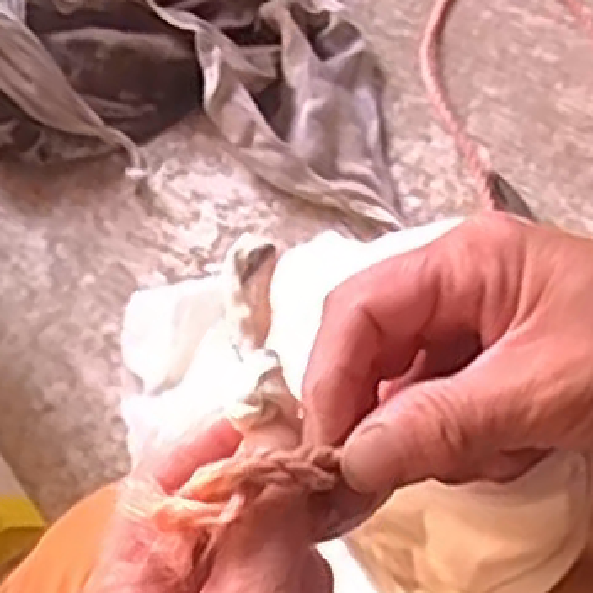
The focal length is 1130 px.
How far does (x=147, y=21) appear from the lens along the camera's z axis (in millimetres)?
933

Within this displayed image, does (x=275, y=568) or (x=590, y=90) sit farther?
(x=590, y=90)

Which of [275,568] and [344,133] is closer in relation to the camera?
[275,568]

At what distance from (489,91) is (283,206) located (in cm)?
21.0

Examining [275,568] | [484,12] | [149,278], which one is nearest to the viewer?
[275,568]

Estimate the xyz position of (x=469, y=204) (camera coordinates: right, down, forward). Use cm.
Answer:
(14.0, -7.5, 92.3)

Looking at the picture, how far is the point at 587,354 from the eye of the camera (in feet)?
0.904

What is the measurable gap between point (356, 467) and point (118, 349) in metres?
0.600

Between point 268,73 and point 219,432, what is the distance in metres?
0.666

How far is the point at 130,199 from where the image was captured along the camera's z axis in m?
0.925

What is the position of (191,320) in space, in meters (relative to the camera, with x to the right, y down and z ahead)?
(-0.079, 0.018, 0.852)

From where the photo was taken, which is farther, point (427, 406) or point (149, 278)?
point (149, 278)

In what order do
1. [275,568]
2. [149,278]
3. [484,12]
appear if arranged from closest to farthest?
[275,568] → [149,278] → [484,12]

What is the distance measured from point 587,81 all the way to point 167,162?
0.364 meters

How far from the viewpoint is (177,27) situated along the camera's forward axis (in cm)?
93.5

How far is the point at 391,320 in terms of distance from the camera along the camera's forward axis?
28.6 cm

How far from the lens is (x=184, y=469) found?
0.292 metres

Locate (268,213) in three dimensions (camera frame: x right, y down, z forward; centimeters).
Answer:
(-2.3, -6.7, 91.4)

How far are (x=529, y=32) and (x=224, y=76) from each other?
0.280 metres

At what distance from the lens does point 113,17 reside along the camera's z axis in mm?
934

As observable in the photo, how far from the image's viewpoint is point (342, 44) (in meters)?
0.968

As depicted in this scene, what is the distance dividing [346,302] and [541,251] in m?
0.050

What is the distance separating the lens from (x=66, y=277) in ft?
2.944
